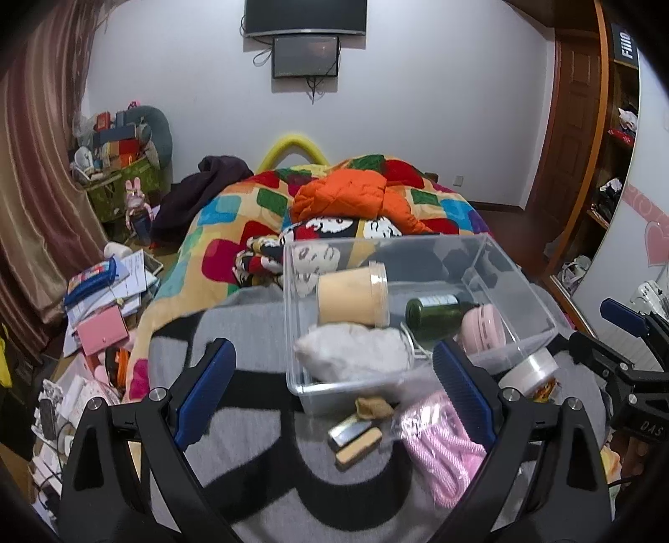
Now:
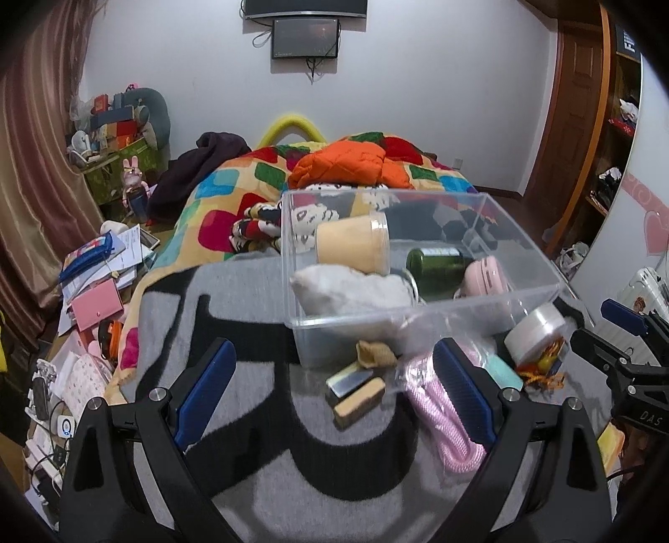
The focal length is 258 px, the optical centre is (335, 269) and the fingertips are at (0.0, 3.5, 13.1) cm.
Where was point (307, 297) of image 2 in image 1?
[310, 363]
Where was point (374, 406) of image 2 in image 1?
[372, 450]
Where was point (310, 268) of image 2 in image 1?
[311, 334]
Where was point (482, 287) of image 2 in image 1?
[477, 337]
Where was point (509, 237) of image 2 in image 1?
[509, 269]
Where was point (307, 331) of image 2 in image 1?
[311, 395]
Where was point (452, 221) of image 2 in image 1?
[453, 250]
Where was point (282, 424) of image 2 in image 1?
[288, 465]
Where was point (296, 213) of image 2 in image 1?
[298, 252]
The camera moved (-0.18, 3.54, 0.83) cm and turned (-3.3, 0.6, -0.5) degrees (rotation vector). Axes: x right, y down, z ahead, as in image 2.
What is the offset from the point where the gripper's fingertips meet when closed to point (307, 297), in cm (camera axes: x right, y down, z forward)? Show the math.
Same point in image 1: (310, 363)
Lens distortion: too large to triangulate
Depth ≈ 15.7 cm
Right of the camera = (x − centre x) × depth ÷ focal length = (307 − 335) × 15.7 ÷ 258 = -1.7 cm
Down from the camera = (y − centre y) × depth ÷ focal length = (297 − 269) × 15.7 ÷ 258 = 1.7 cm
Offset = (right, down, depth) − fingertips = (-1.7, 1.7, 15.7) − (0.0, 3.5, 13.1) = (-1.7, -1.8, 2.6) cm
If I closed now, would that point be between the fingertips? no
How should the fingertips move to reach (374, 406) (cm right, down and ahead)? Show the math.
Same point in image 1: (372, 450)
Lens distortion: too large to triangulate
Depth ≈ 17.1 cm
Right of the camera ≈ 2.9 cm
Down from the camera ≈ 10.2 cm
Offset = (right, down, depth) − fingertips = (2.9, 10.2, 17.1) − (0.0, 3.5, 13.1) = (2.9, 6.7, 4.0) cm
If I closed now, would that point be between the fingertips? no
